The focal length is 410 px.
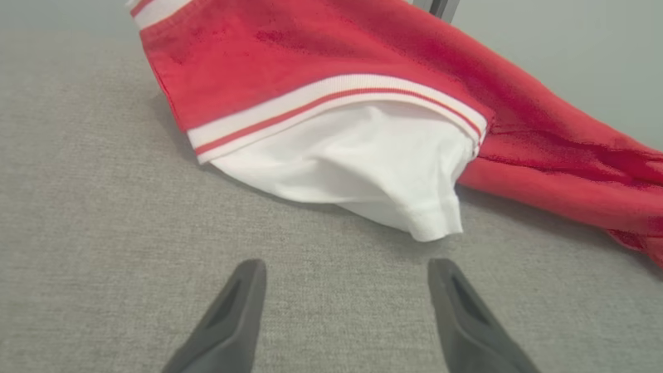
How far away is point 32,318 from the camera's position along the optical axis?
135 millimetres

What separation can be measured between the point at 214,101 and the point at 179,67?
0.03 metres

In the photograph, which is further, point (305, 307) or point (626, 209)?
point (626, 209)

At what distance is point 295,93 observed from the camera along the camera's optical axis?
0.684ft

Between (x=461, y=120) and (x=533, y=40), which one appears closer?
(x=461, y=120)

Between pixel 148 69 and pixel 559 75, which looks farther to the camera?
pixel 559 75

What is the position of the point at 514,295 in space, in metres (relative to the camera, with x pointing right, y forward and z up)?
(0.086, 0.181, -0.051)

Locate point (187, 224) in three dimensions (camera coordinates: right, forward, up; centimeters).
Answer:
(-6.2, 17.9, -1.7)

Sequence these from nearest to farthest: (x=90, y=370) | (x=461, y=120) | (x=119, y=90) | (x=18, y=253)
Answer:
(x=90, y=370) → (x=18, y=253) → (x=461, y=120) → (x=119, y=90)

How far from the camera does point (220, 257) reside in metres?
0.17

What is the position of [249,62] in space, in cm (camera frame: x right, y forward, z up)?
(-4.0, 21.4, 6.1)

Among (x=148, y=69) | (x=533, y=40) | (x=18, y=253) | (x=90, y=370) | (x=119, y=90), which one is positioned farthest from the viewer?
(x=533, y=40)

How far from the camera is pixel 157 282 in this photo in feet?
0.51

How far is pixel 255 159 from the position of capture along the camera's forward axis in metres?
0.21

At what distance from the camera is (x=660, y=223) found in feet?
0.66

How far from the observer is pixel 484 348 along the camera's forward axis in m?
0.07

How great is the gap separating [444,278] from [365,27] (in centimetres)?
15.7

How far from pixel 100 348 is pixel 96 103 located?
166 mm

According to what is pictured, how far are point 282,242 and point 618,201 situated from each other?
0.18 meters

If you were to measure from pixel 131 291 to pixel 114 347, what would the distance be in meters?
0.02

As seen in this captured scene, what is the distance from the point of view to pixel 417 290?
173 millimetres

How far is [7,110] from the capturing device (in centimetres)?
22.8

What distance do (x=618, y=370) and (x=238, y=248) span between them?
0.17 meters
